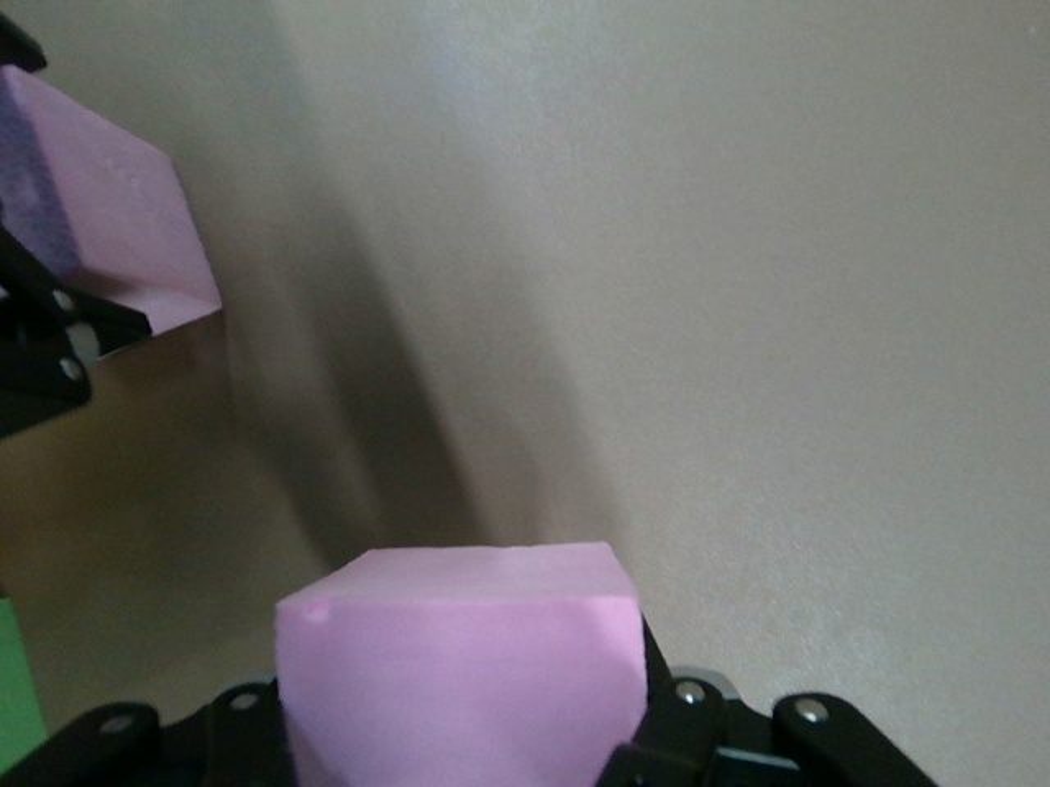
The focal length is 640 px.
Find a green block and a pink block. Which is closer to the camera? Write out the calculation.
Green block: at (27, 725), depth ≈ 22.2 cm
Pink block: at (471, 664), depth ≈ 10.3 cm
Depths: 10.3 < 22.2
Answer: pink block
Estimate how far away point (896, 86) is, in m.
0.209
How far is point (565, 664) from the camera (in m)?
0.103
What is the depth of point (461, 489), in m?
0.216
